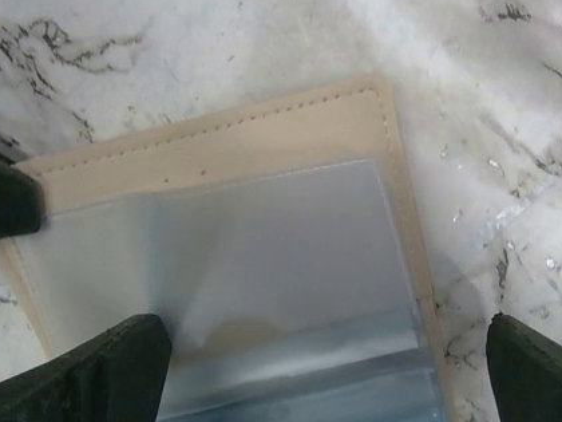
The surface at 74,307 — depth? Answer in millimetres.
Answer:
161
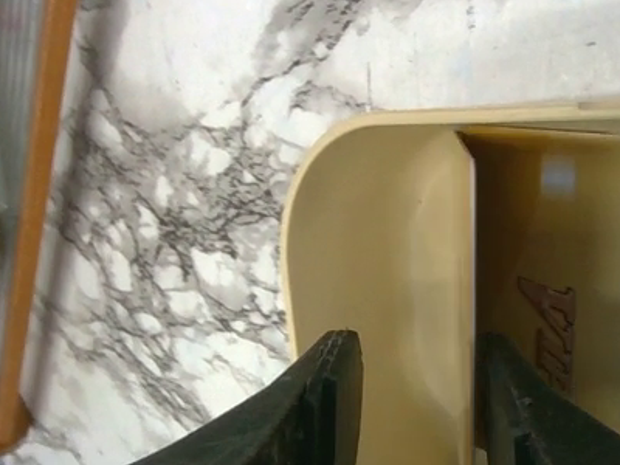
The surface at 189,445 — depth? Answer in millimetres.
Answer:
89
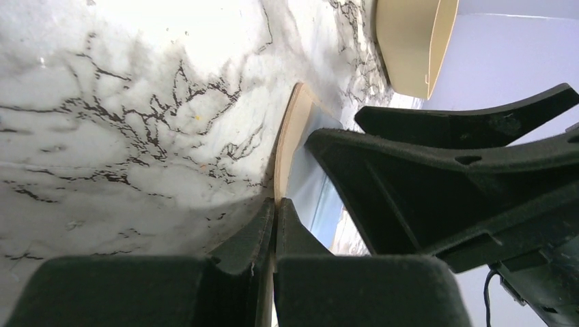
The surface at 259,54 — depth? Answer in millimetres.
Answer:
115
